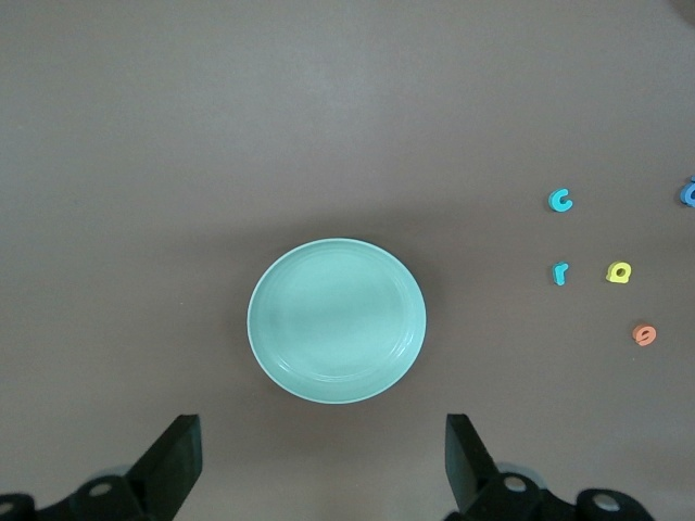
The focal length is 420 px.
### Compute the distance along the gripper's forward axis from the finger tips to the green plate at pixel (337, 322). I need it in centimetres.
Roughly 31.9 cm ahead of the tips.

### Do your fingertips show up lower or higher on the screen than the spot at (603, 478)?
In the 2D image, the fingertips appear higher than the spot at (603, 478).

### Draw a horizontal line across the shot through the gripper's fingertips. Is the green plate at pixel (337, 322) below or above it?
In the shot, the green plate at pixel (337, 322) is above the gripper's fingertips.

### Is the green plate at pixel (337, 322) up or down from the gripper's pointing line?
It's down in the gripper's frame.

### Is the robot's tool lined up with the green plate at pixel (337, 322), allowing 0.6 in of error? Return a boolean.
false

